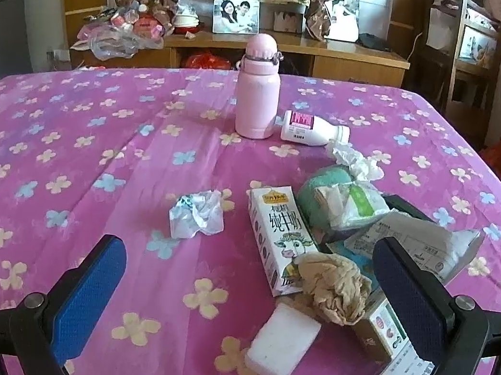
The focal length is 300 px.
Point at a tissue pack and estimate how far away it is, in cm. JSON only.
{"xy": [345, 204], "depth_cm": 26.9}
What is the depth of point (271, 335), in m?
0.191
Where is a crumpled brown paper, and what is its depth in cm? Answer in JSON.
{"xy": [333, 290], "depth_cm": 20.4}
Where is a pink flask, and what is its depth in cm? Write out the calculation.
Location: (257, 85)
Endpoints: (252, 139), (263, 33)
Span in pixels = √((263 − 252)² + (139 − 33)²) = 107 px
Actual span ≈ 17.0 cm
Depth = focal length × actual span / span in pixels = 300 × 17.0 / 107 = 47.7 cm
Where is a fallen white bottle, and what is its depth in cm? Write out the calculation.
Location: (313, 127)
Endpoints: (283, 124), (348, 138)
Span in pixels = √((348 − 283)² + (138 − 124)²) = 66 px
Actual span ≈ 10.8 cm
Depth = focal length × actual span / span in pixels = 300 × 10.8 / 66 = 49.1 cm
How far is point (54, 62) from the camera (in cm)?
169.1
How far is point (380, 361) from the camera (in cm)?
18.2
